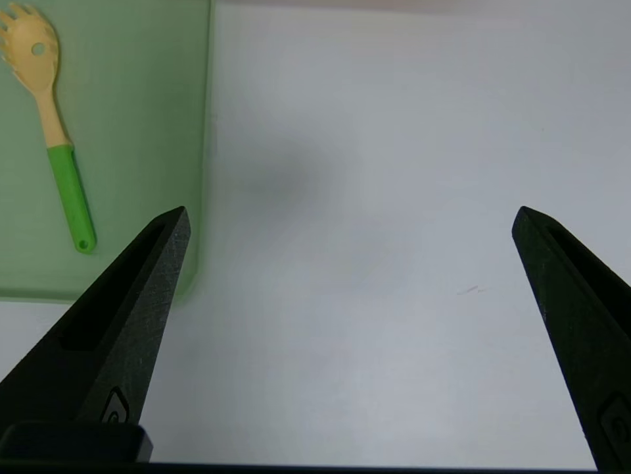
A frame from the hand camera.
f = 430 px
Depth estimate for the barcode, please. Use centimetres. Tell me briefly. I don't see the barcode anywhere in the frame.
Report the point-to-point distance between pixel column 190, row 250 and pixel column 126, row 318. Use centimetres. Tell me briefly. Measured in 3D, the distance from pixel column 190, row 250 to pixel column 126, row 318 is 23.9 cm.
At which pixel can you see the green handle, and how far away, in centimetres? column 71, row 195, 29.7 cm
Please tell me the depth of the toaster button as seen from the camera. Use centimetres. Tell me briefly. I can't tell, because I don't see any toaster button.
